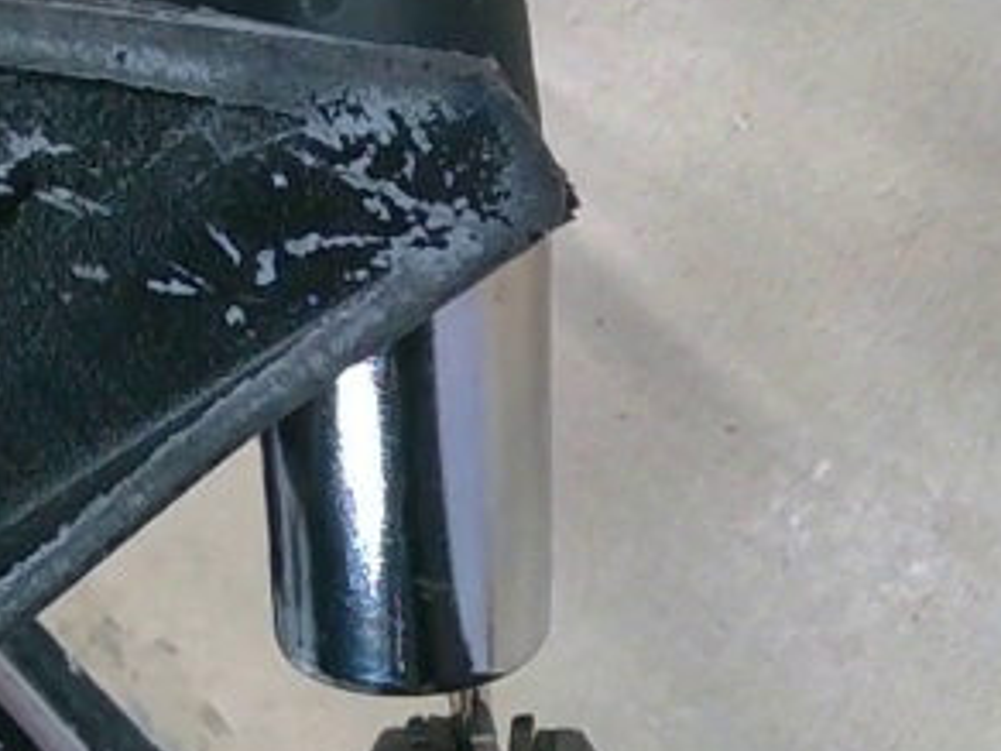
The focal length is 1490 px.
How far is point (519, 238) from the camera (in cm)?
10.3
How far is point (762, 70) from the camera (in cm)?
22.3
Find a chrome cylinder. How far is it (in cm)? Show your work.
Position in the image: (406, 468)
Edge pixels: (265, 471), (550, 471)
Size in the image = 550 − 265 = 285 px
Real size ≈ 2.3 cm
Distance = focal length × real size / size in the image = 1490 × 2.3 / 285 = 12.0 cm
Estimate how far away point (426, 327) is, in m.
0.110
